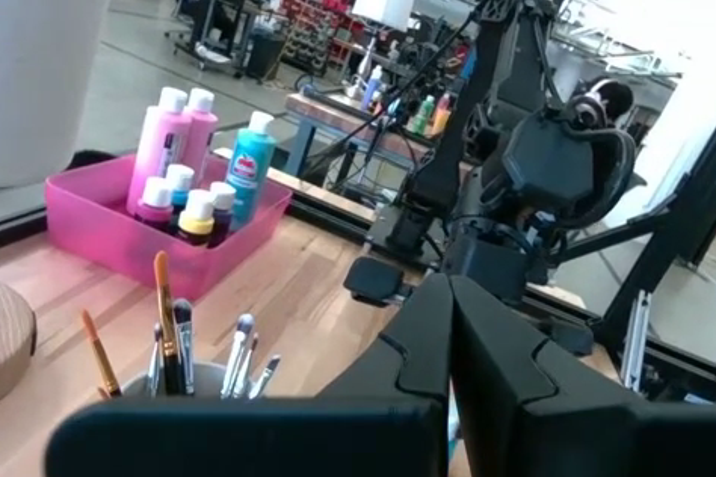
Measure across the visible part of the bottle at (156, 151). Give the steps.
True size: about 4.7 cm
Endpoints: (139, 148), (180, 157)
Size in pixels = sqrt((180 - 139)^2 + (157 - 148)^2) = 42 px
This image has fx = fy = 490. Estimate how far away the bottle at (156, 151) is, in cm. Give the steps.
Depth = focal length * true size / size in pixels = 490 * 4.7 / 42 = 54.8 cm
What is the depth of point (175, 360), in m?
0.266
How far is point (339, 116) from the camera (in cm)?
181.2
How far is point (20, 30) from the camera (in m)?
0.232
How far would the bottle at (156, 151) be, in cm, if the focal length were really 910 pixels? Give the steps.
Depth = focal length * true size / size in pixels = 910 * 4.7 / 42 = 101.8 cm
